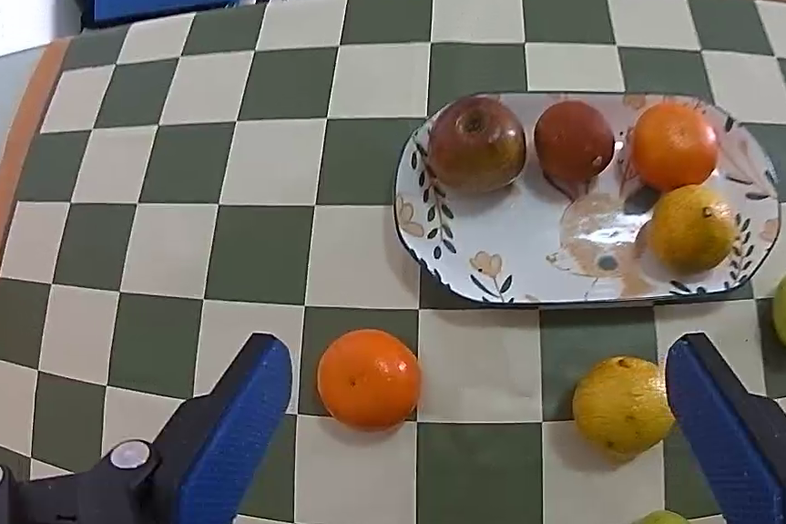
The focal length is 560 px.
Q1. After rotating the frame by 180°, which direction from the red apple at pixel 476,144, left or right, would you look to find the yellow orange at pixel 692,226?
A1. left

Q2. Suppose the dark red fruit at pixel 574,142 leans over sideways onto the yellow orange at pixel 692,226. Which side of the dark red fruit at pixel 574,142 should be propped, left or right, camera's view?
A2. right

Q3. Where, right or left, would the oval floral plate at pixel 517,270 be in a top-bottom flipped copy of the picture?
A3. right

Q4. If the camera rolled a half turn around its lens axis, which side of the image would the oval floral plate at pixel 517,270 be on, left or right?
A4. left

